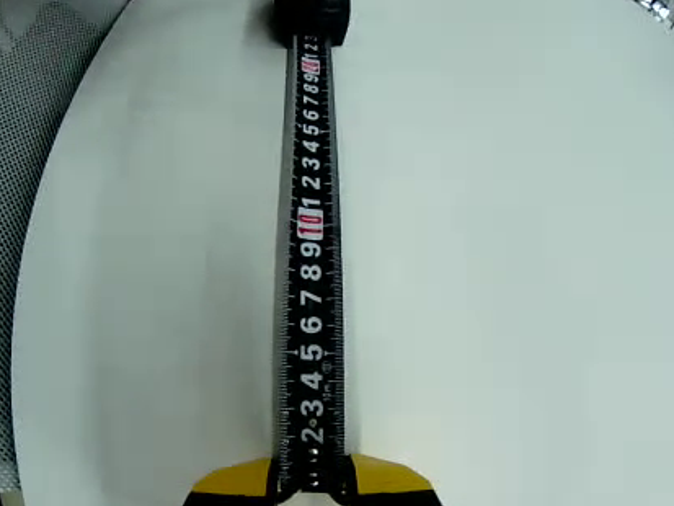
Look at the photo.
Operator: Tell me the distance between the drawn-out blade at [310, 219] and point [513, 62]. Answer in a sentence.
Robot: The 3D distance between the drawn-out blade at [310, 219] and point [513, 62] comes to 19.8 centimetres.
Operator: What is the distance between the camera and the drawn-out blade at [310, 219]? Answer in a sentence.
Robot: The picture puts the drawn-out blade at [310, 219] at a depth of 13.0 centimetres.
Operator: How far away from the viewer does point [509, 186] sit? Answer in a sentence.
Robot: The camera is separated from point [509, 186] by 15.9 centimetres.
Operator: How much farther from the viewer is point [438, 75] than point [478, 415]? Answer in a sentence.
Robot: Point [438, 75] sits deeper in the scene than point [478, 415], by 6.1 centimetres.
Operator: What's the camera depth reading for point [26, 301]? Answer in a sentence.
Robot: Point [26, 301] sits 13.3 centimetres from the camera.
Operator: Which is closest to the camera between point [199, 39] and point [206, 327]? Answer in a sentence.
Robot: From the camera's viewpoint, the closer of point [199, 39] and point [206, 327] is point [206, 327].
